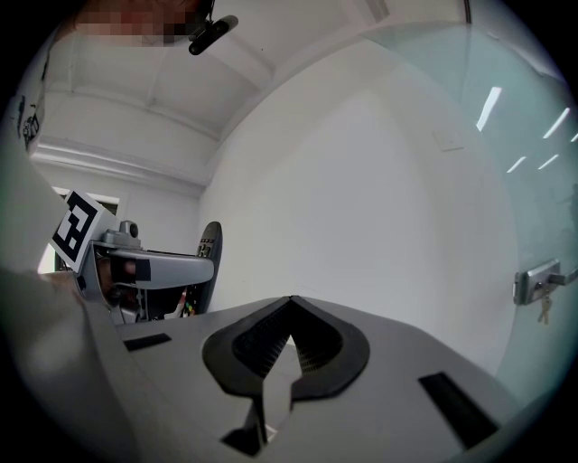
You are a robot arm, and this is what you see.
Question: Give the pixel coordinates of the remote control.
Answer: column 211, row 247

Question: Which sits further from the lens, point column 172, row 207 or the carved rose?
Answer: Can't see any carved rose

